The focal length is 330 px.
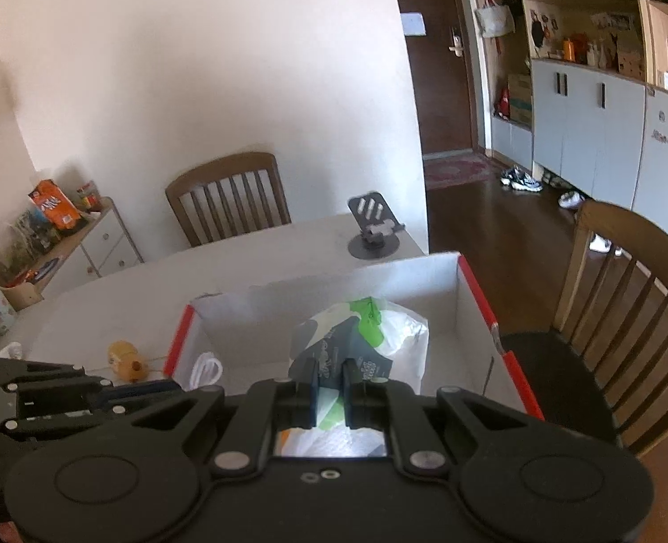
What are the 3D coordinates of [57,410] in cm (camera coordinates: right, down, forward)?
(-15.5, 7.5, 12.3)

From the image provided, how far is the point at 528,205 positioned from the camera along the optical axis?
6.512ft

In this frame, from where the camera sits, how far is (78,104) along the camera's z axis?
0.89m

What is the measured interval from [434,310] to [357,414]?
10.29 inches

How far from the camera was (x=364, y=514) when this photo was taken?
41mm

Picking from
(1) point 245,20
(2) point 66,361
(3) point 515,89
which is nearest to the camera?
(2) point 66,361

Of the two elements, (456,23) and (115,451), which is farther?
(456,23)

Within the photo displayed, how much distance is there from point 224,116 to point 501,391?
3.943 feet

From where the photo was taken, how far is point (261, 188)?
1.21 m

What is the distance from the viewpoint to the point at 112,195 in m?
1.16

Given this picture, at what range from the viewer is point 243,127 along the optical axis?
1109mm

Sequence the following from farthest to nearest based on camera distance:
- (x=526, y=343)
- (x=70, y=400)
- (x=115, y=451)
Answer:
(x=526, y=343), (x=70, y=400), (x=115, y=451)

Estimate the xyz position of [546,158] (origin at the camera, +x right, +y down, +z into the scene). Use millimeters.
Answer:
(1535, -836, 1933)

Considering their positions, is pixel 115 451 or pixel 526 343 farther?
pixel 526 343

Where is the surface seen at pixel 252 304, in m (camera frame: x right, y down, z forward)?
(-0.082, 0.032, 0.325)

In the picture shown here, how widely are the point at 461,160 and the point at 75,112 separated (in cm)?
288.6

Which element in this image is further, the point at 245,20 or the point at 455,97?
the point at 455,97

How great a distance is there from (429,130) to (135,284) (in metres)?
2.81

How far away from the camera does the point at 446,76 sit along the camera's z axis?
2452 millimetres

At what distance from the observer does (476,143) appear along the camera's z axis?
2807mm

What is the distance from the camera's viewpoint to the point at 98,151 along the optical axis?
1032 millimetres

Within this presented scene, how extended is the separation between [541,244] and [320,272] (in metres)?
1.68

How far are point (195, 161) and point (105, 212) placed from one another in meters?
0.44
